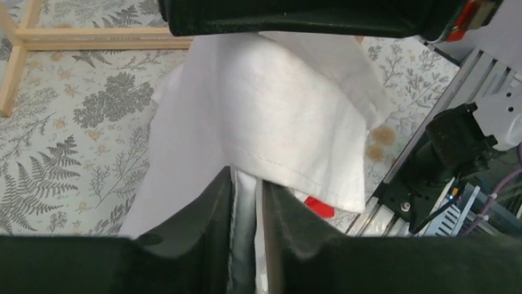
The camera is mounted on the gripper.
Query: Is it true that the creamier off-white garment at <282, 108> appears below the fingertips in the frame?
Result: no
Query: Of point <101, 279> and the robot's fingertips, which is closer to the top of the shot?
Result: the robot's fingertips
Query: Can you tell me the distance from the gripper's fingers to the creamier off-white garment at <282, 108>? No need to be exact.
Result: 5cm
